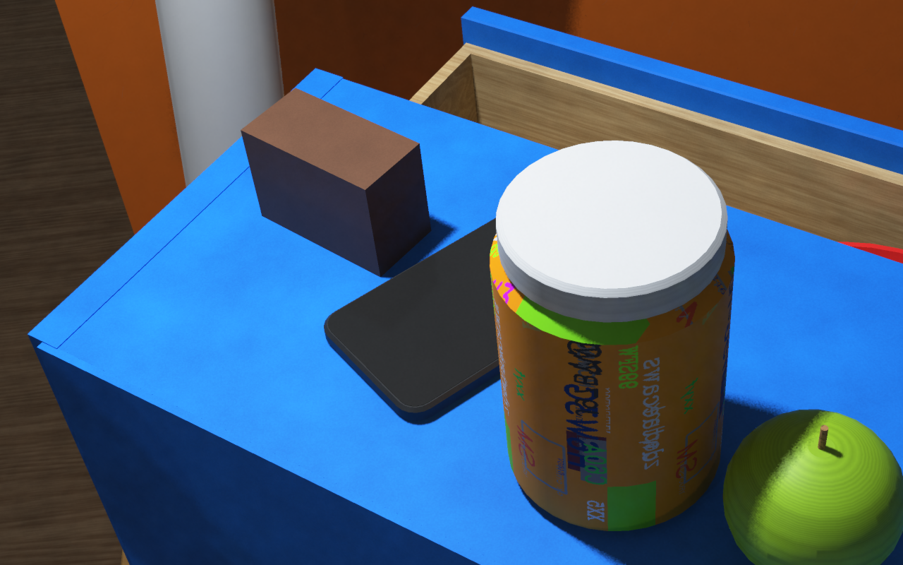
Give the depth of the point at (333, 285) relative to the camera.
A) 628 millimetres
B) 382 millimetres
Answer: A)
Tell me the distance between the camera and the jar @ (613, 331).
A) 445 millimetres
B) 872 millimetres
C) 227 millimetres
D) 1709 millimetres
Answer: A)
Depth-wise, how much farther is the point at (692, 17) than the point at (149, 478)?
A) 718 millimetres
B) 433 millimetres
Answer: A)
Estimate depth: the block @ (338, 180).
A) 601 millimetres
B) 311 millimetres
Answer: A)
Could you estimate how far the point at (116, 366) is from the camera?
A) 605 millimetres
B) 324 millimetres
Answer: A)
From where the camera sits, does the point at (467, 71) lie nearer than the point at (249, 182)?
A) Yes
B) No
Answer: B)
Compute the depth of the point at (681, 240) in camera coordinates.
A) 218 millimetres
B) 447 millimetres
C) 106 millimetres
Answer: B)
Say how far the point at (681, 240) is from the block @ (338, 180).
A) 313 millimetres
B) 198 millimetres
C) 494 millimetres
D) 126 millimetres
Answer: B)
